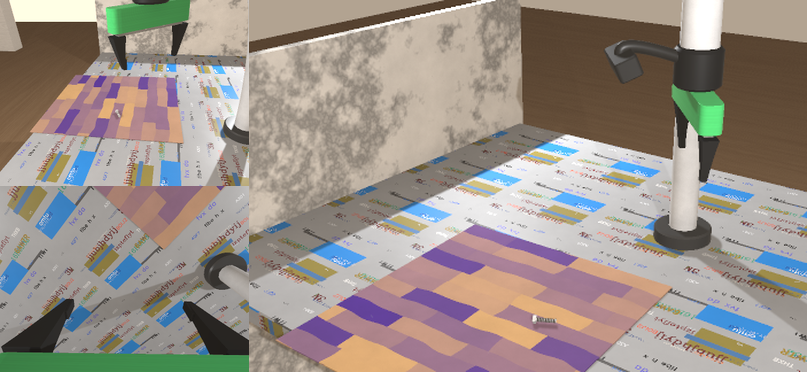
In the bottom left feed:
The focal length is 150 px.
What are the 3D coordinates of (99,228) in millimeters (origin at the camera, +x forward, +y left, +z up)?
(324, 54, 110)

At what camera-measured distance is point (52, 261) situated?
35.2cm

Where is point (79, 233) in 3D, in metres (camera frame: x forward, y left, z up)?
(0.327, 0.097, 0.100)

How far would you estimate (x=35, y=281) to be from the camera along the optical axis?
1.224 feet

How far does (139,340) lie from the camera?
1.560 feet

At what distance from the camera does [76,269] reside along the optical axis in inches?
14.31

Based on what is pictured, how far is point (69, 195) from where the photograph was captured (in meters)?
0.294

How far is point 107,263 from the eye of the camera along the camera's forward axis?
361 millimetres

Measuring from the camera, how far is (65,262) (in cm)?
35.5

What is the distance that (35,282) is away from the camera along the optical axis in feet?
1.226

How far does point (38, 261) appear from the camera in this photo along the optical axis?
35.0cm
